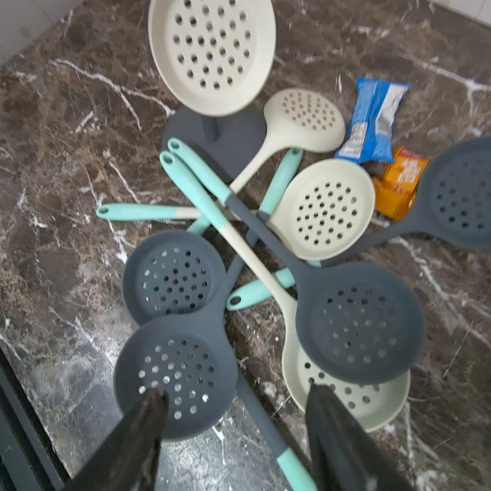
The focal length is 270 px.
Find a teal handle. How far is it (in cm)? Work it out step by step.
Pixel: (176, 169)
Opposite edges: (162, 151), (222, 227)
Size in pixels = √((222 - 162)² + (227 - 151)²) = 97 px
Actual size ≈ 10.9 cm
Depth = focal length · actual size / size in pixels = 270 · 10.9 / 97 = 30.3 cm
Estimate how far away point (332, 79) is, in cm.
37.4
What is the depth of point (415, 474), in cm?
23.2
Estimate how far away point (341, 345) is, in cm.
24.6
